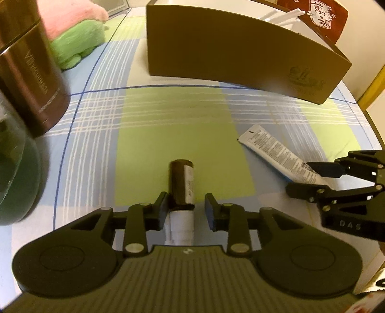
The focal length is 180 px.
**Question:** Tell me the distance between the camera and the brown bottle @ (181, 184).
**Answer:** 5.9 inches.

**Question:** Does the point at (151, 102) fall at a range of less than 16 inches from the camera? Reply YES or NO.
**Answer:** YES.

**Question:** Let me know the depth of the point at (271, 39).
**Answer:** 7.4 inches.

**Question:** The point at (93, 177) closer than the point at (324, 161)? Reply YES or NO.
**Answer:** YES.

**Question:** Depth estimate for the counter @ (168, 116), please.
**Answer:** 8.9 inches.

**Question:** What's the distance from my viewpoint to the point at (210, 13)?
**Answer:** 6.6 inches.

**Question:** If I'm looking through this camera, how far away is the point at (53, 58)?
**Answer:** 6.4 inches.

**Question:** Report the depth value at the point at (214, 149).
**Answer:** 8.1 inches.

